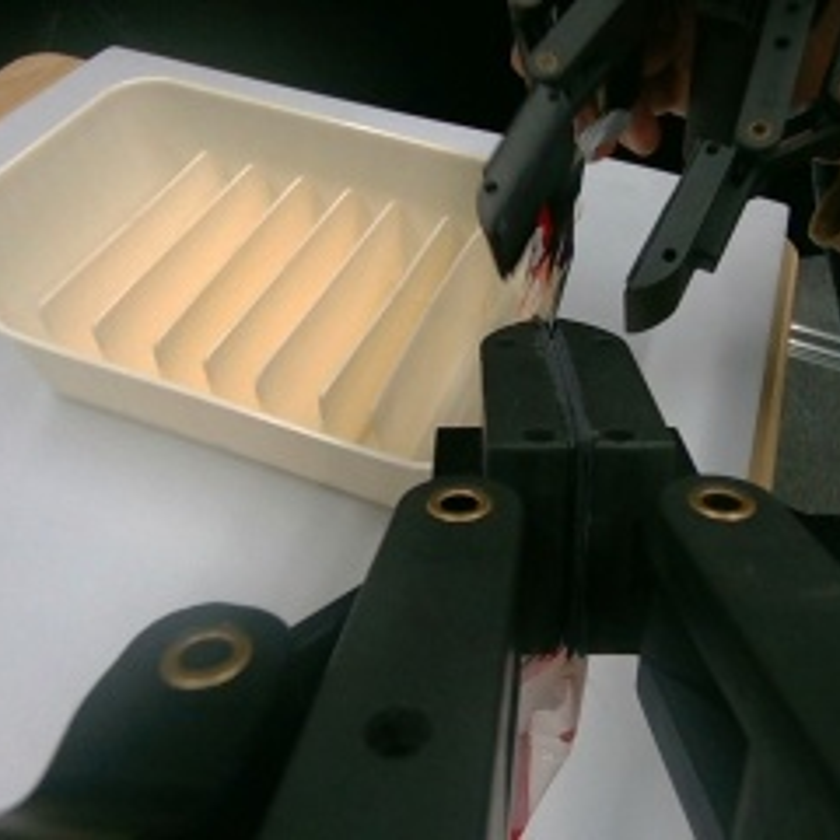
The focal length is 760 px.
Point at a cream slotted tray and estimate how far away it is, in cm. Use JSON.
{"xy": [292, 306], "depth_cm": 34.3}
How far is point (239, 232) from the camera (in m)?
0.377
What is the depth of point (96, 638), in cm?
28.8
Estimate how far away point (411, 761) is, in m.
0.050
